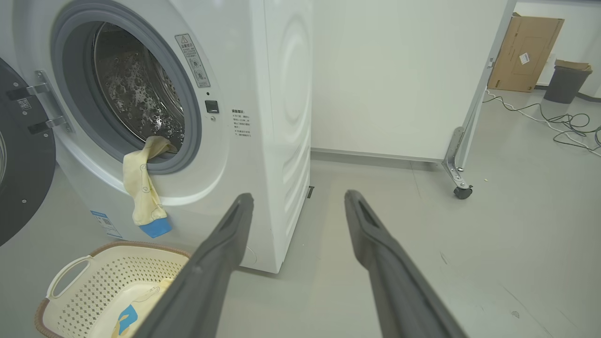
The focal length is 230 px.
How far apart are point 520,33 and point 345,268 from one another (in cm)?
275.3

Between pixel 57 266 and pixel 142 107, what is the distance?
565 mm

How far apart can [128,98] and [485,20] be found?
3.710 ft

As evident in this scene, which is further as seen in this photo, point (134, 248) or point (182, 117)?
point (182, 117)

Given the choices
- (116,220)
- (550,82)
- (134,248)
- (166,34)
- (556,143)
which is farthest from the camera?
(550,82)

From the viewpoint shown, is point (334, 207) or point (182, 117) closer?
point (182, 117)

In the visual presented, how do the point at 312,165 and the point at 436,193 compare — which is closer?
the point at 436,193

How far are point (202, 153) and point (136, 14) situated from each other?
0.25 m

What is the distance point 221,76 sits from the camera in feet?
1.16

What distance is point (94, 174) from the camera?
1.861 ft

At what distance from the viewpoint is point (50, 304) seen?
44.6 centimetres

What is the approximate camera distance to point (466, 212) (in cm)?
85.5

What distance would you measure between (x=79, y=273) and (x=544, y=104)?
3088 mm

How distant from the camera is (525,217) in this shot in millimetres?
827

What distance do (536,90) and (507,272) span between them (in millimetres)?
2706

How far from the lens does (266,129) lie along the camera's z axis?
0.40 m

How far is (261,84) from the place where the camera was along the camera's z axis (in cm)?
35.8

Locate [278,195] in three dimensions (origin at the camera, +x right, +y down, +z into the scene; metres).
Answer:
(-0.048, 0.058, 0.525)

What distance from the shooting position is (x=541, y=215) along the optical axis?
831 mm

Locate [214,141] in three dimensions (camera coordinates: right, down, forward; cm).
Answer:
(-16.3, -5.3, 44.5)

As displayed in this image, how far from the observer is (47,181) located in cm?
49.6

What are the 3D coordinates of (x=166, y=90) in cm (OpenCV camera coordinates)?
(-41.2, -24.3, 71.4)

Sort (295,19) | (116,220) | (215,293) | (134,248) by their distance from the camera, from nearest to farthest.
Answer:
(215,293), (295,19), (134,248), (116,220)
